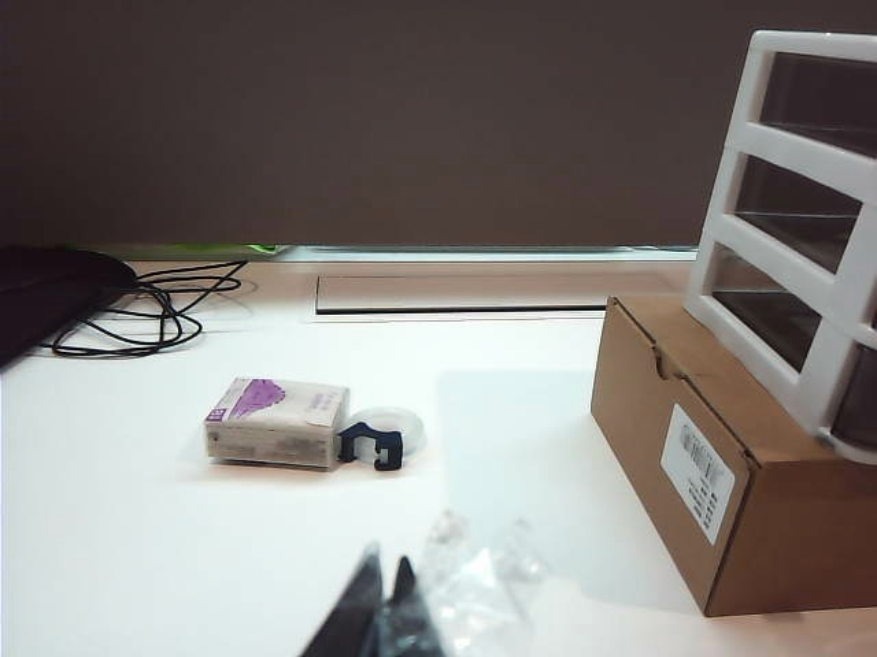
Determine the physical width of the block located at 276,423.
Just about 8.1 centimeters.
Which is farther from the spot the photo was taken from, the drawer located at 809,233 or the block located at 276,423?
It would be the block.
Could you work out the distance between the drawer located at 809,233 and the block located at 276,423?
~31.0 centimeters
